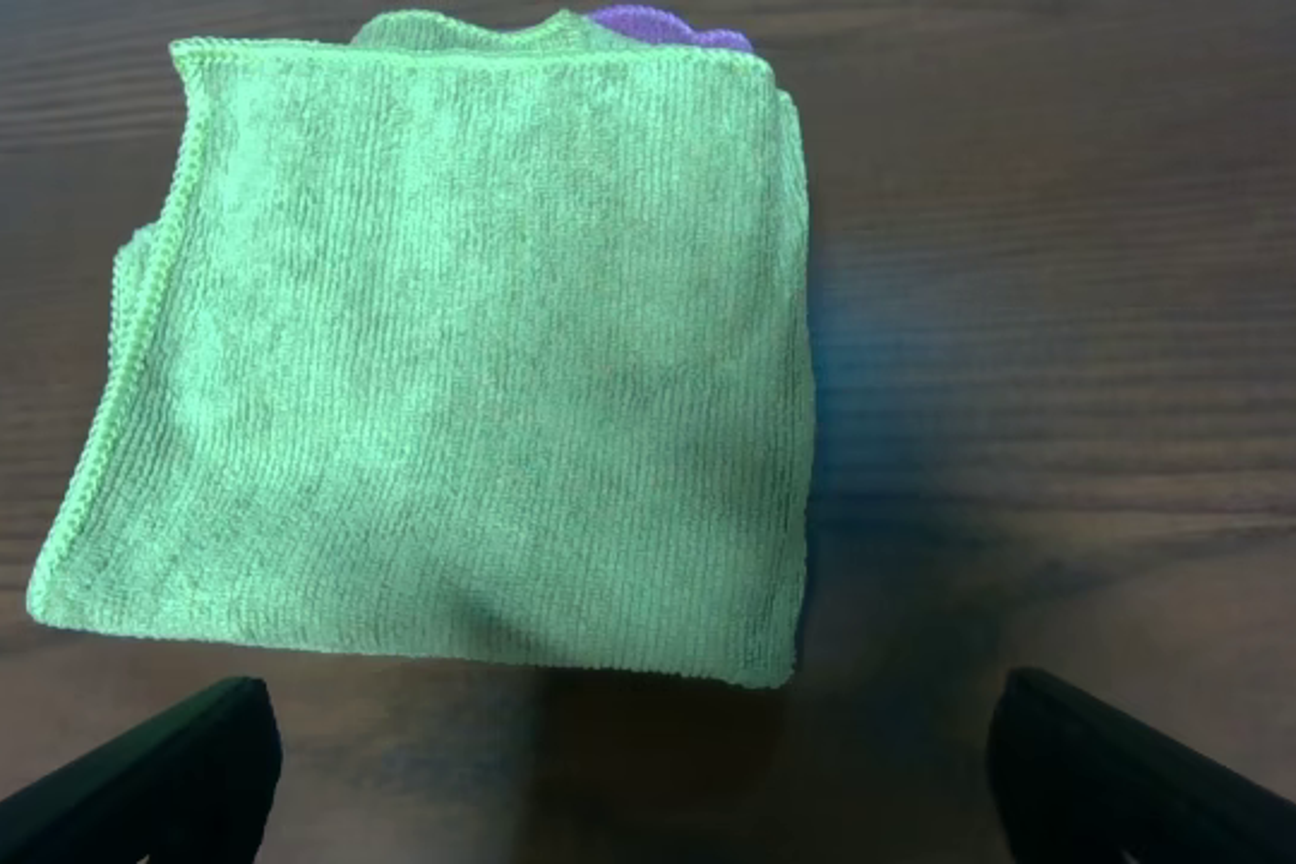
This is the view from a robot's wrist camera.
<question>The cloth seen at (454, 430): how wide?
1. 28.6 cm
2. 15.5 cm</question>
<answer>2</answer>
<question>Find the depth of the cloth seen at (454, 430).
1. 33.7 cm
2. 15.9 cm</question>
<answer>2</answer>
